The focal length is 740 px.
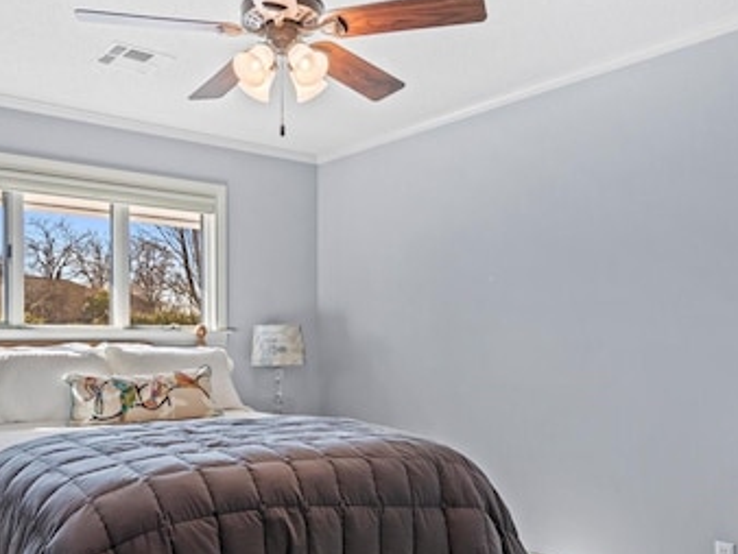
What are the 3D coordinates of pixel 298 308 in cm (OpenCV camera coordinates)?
(-50, 23, 502)

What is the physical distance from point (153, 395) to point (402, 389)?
1678mm

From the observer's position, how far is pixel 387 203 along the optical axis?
467 cm

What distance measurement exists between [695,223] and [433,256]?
4.84ft

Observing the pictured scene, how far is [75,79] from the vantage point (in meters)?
3.56

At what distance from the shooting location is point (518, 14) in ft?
10.1

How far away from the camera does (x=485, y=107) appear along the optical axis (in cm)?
410

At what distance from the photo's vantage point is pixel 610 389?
11.4 ft

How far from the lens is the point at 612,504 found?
341 cm

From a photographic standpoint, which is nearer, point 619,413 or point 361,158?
point 619,413

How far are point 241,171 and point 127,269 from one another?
1.02m

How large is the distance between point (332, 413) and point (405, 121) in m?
1.95

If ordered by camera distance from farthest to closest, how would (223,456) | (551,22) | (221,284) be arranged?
(221,284) → (551,22) → (223,456)

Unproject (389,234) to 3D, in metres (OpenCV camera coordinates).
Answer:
(0.11, -0.25, 4.62)

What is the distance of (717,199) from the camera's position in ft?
10.4

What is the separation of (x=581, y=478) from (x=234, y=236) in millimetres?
2530

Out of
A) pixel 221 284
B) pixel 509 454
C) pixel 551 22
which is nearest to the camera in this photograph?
pixel 551 22

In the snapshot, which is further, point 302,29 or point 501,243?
point 501,243

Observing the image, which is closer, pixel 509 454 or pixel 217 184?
pixel 509 454

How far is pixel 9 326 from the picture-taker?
148 inches

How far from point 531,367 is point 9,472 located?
250cm

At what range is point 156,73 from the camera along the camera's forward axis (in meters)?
3.51

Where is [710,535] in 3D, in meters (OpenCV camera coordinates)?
(1.38, 1.06, 3.09)
